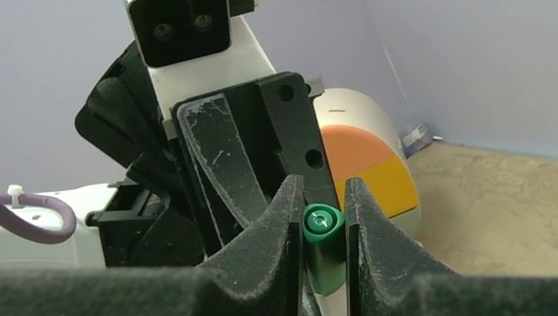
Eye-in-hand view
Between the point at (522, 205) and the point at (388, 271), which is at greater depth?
The point at (522, 205) lies farther out.
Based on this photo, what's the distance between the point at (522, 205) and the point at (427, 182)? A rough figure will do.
roughly 18 cm
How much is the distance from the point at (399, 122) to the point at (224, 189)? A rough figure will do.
Approximately 80 cm.
